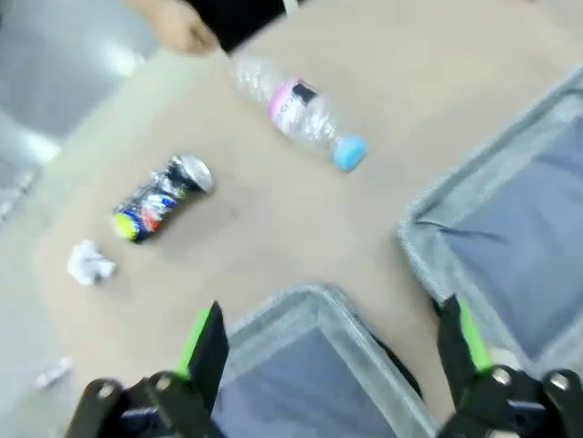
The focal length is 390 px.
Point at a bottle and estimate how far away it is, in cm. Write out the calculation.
Location: (302, 114)
Endpoints: (282, 130), (315, 89)
Apparent size = √((315 - 282)² + (130 - 89)²) = 53 px
Real size ≈ 5.1 cm
Distance from the camera = focal length · real size / apparent size = 390 · 5.1 / 53 = 37.5 cm
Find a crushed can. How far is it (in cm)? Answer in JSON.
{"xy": [139, 215], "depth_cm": 39.0}
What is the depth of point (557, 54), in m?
0.362
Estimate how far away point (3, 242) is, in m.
1.667
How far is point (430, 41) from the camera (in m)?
0.398
